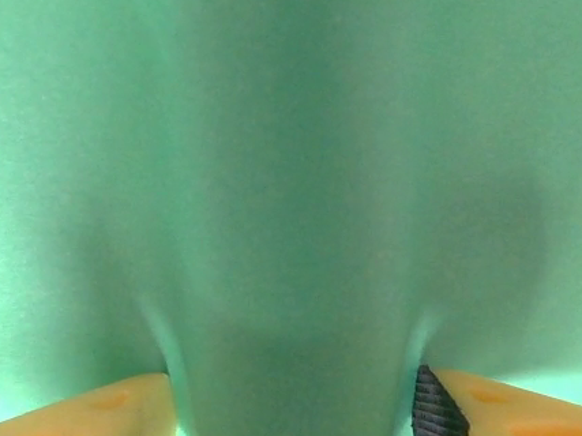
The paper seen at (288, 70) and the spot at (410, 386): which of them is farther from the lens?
spot at (410, 386)
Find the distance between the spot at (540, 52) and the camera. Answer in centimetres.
7.0
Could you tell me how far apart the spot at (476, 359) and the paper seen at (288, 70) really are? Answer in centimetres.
6.2
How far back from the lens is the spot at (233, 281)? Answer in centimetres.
8.2
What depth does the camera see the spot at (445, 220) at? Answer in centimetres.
8.2
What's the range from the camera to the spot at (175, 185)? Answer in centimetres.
7.6
